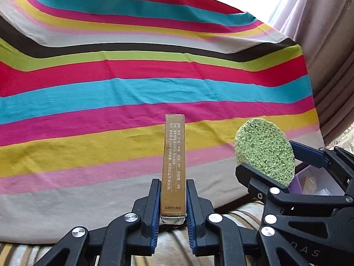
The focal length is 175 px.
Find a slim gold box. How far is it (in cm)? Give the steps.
Position in the image: (173, 166)
Endpoints: (162, 169), (185, 169)
Span in the image = 185 − 162 = 23 px
True span ≈ 1.4 cm
Distance = focal length × true span / span in the image = 175 × 1.4 / 23 = 10.7 cm
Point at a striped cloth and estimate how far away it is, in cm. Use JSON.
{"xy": [90, 90], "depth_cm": 24.5}
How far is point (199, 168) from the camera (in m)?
0.219
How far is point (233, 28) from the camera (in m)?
0.538
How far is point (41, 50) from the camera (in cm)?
26.5
